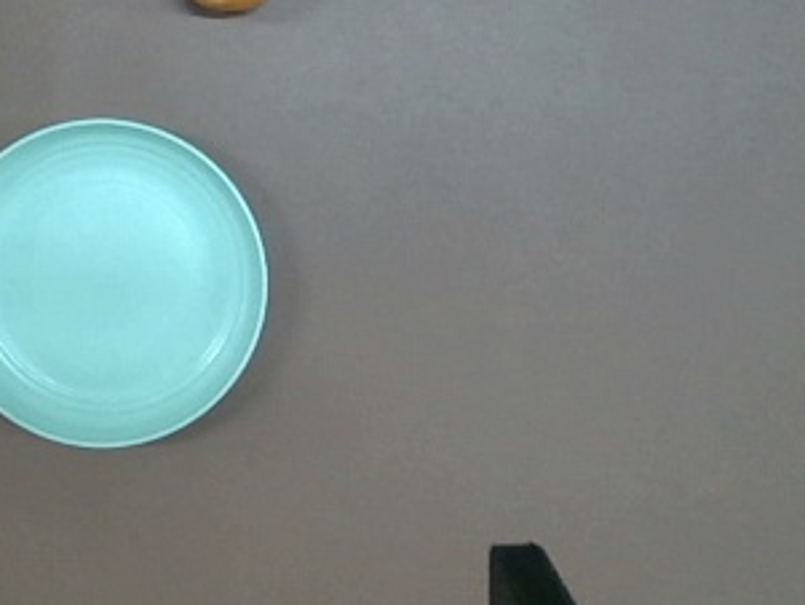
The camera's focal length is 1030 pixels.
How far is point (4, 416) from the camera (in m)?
0.643
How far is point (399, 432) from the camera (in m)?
0.651
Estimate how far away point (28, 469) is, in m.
0.646
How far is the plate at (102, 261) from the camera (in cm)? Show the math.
Actual size ≈ 19.7 cm
Edge pixels: (101, 121), (101, 445)
Apparent size = 445 − 121 = 324 px
Distance = focal length × actual size ÷ apparent size = 1030 × 19.7 ÷ 324 = 62.6 cm
